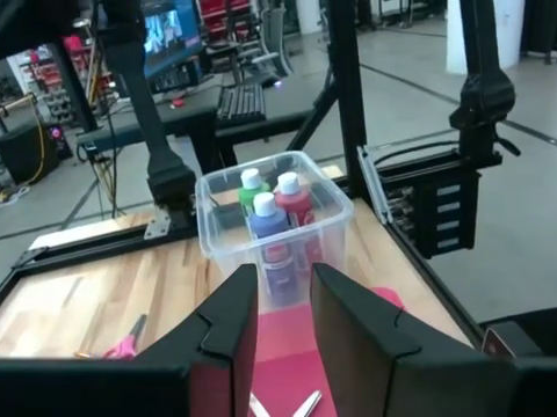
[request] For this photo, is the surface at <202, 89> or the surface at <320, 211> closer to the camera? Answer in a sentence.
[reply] Of the surface at <320, 211> and the surface at <202, 89>, the one nearer the lens is the surface at <320, 211>.
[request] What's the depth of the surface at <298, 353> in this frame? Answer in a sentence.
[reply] Seen from the camera, the surface at <298, 353> lies at a depth of 18.0 inches.
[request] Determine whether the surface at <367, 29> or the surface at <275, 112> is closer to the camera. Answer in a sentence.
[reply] Comparing the surface at <367, 29> with the surface at <275, 112>, the nearer to the camera is the surface at <275, 112>.
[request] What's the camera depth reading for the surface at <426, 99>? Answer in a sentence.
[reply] The estimated depth of the surface at <426, 99> from the camera is 147.4 inches.
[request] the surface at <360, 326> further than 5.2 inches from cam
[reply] no
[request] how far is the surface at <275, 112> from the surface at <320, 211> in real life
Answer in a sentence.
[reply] The surface at <320, 211> and the surface at <275, 112> are 27.9 inches apart.
